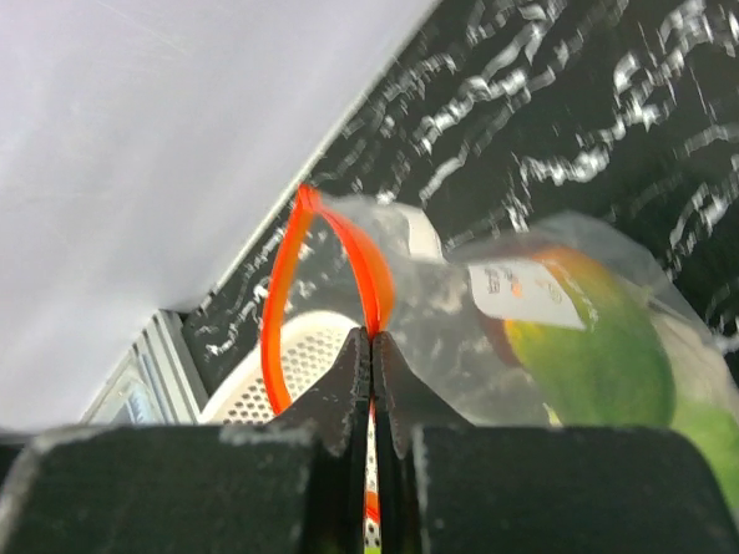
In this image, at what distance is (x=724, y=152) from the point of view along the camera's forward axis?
0.319 meters

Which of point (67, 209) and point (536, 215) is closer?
point (536, 215)

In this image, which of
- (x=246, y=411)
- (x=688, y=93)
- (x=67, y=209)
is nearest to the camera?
(x=688, y=93)

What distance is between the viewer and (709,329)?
30.7 cm

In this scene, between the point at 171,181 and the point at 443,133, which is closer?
the point at 443,133

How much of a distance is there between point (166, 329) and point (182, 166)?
242mm

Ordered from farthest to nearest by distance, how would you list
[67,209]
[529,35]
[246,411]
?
1. [67,209]
2. [246,411]
3. [529,35]

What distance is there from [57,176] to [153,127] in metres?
0.105

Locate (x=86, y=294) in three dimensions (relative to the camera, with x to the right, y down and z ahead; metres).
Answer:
(-0.352, 0.022, 0.608)

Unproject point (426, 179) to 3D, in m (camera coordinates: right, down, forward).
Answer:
(0.054, -0.091, 0.458)

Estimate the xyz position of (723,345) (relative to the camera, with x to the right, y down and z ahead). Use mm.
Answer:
(223, 43, 301)

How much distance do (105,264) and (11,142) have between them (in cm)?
18.0

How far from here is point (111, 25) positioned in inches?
16.53

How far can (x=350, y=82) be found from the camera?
550 mm

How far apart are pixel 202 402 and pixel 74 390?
25.5 cm

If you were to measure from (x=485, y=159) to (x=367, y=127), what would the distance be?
0.489 feet

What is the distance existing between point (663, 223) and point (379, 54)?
1.127 feet

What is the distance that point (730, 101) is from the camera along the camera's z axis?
32.2 centimetres

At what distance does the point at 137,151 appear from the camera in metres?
0.510

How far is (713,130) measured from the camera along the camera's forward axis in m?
0.325

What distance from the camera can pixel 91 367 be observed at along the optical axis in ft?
2.304

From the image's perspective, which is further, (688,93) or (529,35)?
(529,35)

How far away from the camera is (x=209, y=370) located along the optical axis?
1.993 feet
